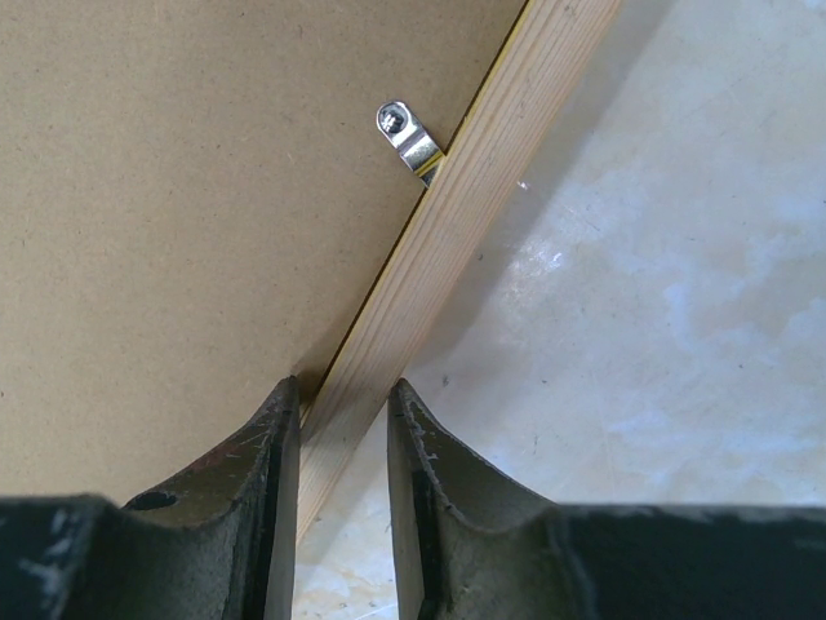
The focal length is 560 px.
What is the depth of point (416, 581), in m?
0.087
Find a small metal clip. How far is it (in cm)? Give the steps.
Location: (402, 129)
Opposite edges: (383, 105), (436, 172)
Span in pixels = sqrt((436 - 383)**2 + (172 - 105)**2) = 85 px
Actual span ~ 1.9 cm
Depth = focal length * actual span / span in pixels = 560 * 1.9 / 85 = 12.5 cm
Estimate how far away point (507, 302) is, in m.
0.143
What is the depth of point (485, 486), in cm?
7.9
